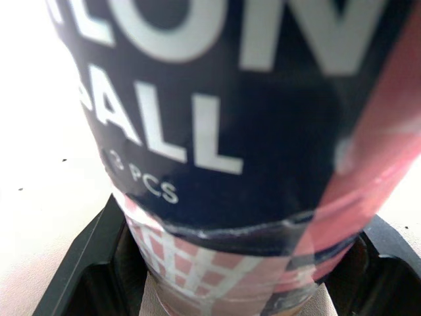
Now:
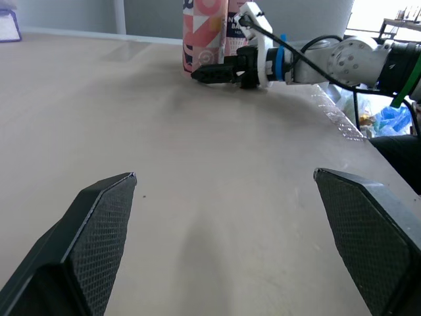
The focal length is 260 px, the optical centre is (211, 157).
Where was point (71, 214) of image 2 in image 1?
on the gripper
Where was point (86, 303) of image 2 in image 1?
on the gripper
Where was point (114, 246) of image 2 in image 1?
on the gripper
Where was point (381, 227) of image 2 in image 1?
on the gripper
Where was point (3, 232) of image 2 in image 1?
out of view
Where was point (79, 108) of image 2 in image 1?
out of view
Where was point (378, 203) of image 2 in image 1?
on the gripper
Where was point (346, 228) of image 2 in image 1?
on the gripper
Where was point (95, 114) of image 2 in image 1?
out of view
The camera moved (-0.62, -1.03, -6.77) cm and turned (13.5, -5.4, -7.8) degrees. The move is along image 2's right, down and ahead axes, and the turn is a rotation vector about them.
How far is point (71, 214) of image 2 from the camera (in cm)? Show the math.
Match in image 1: it moves with the camera, so can't triangulate
Depth ~ 6.7 cm
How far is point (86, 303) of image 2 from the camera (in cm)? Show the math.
Match in image 1: it moves with the camera, so can't triangulate
Depth ~ 6.2 cm
